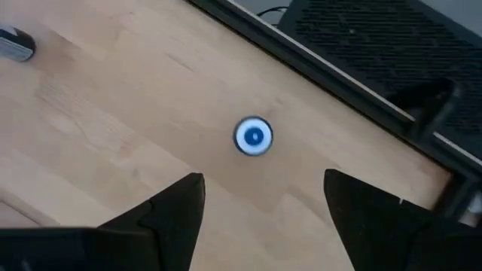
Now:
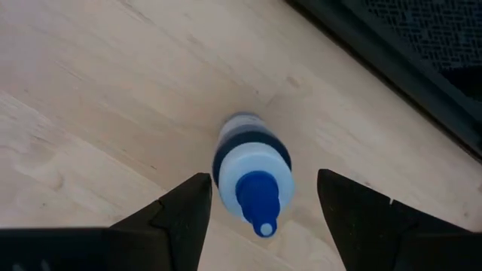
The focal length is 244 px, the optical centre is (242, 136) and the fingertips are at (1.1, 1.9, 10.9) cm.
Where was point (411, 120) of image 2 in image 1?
[361, 123]
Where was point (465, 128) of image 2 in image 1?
[394, 124]
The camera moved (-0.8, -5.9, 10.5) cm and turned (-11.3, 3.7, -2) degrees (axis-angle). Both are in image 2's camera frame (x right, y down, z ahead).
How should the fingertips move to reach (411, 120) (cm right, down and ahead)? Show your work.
In image 1: (361, 123)
Lens distortion: small
With the camera's turn undone = (361, 123) rotated by (11.3, -3.7, 2) degrees = (346, 79)
Parallax in x = 346 - 411 = -65 px
Pixels from centre = 346 - 242 = 104 px
Depth = (focal length × move right - pixels from centre × move ahead) / parallax = (244 × (-0.8) - 104 × 10.5) / (-65) = (-195.2 - 1092) / (-65) = -1287.2 / (-65) = 19.8 cm
Right of the camera ≈ 13.9 cm
Down from the camera ≈ -1.3 cm
Offset = (right, down, depth) - fingertips = (13.9, -1.3, 19.8) - (1.1, 1.9, 10.9) = (12.8, -3.2, 8.9) cm
Between the fingers? no
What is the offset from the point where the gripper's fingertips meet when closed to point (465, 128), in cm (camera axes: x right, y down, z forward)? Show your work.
In image 1: (394, 124)
Lens distortion: small
With the camera's turn undone = (394, 124) rotated by (11.3, -3.7, 2) degrees = (378, 81)
Parallax in x = 378 - 465 = -87 px
Pixels from centre = 378 - 242 = 136 px
Depth = (focal length × move right - pixels from centre × move ahead) / parallax = (244 × (-0.8) - 136 × 10.5) / (-87) = (-195.2 - 1428) / (-87) = -1623.2 / (-87) = 18.7 cm
Right of the camera ≈ 17.3 cm
Down from the camera ≈ -0.6 cm
Offset = (right, down, depth) - fingertips = (17.3, -0.6, 18.7) - (1.1, 1.9, 10.9) = (16.2, -2.5, 7.8) cm
Between the fingers? no
